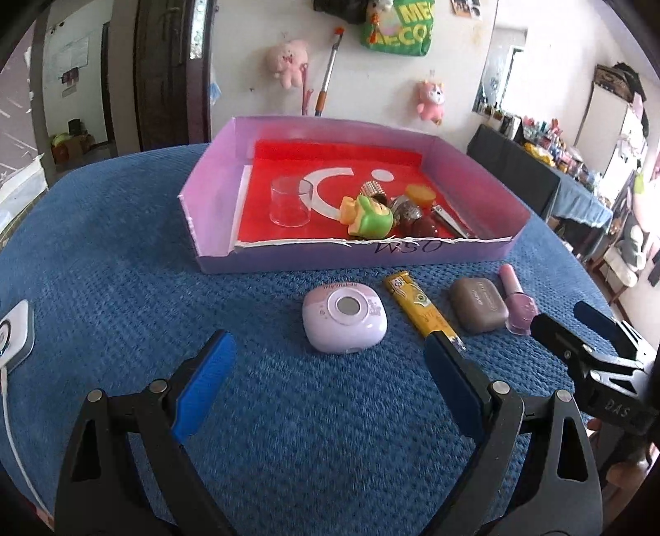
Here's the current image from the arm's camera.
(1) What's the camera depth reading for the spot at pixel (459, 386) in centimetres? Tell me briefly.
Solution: 7.3 cm from the camera.
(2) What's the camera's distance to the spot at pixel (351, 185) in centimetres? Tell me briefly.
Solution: The camera is 30.2 cm from the spot at pixel (351, 185).
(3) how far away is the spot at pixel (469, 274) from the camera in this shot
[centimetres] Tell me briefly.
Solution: Looks like 21.5 cm.
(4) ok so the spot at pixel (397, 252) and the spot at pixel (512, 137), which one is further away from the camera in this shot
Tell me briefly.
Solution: The more distant is the spot at pixel (512, 137).
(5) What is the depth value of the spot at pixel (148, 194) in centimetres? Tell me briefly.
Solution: Somewhere near 24.5 cm.
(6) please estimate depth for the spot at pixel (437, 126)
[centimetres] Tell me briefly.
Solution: Somewhere near 118.0 cm.
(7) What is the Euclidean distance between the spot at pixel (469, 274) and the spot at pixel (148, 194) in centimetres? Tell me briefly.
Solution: Roughly 36.6 cm in a straight line.
